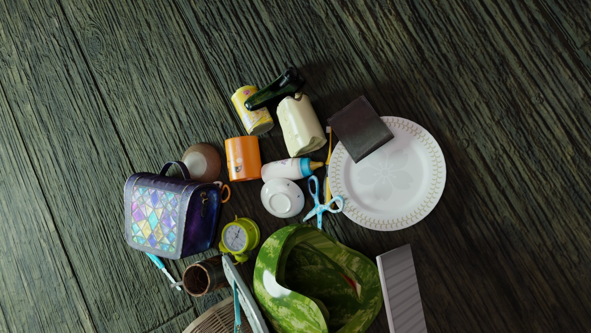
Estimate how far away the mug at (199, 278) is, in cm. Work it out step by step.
Opposite edges: (171, 286), (222, 266)
True size: about 13.1 cm
Apparent size = sqrt((222 - 171)^2 + (286 - 266)^2) = 55 px
Focal length: about 420 px
Distance = focal length * true size / apparent size = 420 * 13.1 / 55 = 100.0 cm
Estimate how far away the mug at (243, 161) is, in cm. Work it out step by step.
Opposite edges: (240, 136), (246, 180)
True size: about 10.7 cm
Apparent size = sqrt((246 - 240)^2 + (180 - 136)^2) = 44 px
Distance = focal length * true size / apparent size = 420 * 10.7 / 44 = 102.1 cm
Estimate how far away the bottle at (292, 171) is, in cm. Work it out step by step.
Opposite edges: (260, 171), (323, 165)
True size: about 14.3 cm
Apparent size = sqrt((323 - 260)^2 + (171 - 165)^2) = 63 px
Distance = focal length * true size / apparent size = 420 * 14.3 / 63 = 95.3 cm
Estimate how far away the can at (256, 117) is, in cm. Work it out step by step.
Opposite edges: (240, 87), (263, 133)
True size: about 12.2 cm
Apparent size = sqrt((263 - 240)^2 + (133 - 87)^2) = 51 px
Distance = focal length * true size / apparent size = 420 * 12.2 / 51 = 100.5 cm
